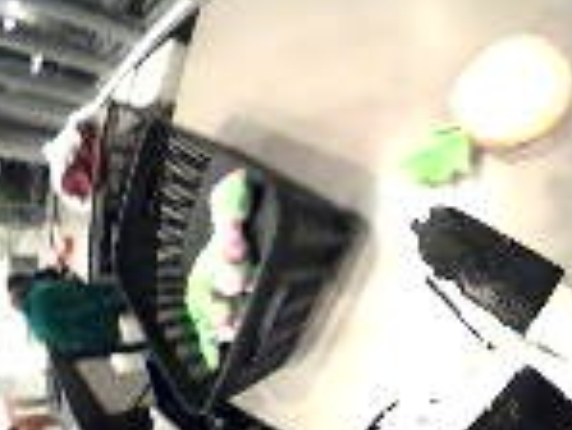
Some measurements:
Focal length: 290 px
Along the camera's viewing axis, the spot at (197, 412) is 292mm out.
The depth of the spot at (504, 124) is 178mm.
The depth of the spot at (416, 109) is 298mm.
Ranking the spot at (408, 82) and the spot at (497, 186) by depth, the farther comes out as the spot at (408, 82).
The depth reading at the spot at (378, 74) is 337mm.
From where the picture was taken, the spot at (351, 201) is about 343mm away.
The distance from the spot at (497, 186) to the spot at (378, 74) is 205mm.
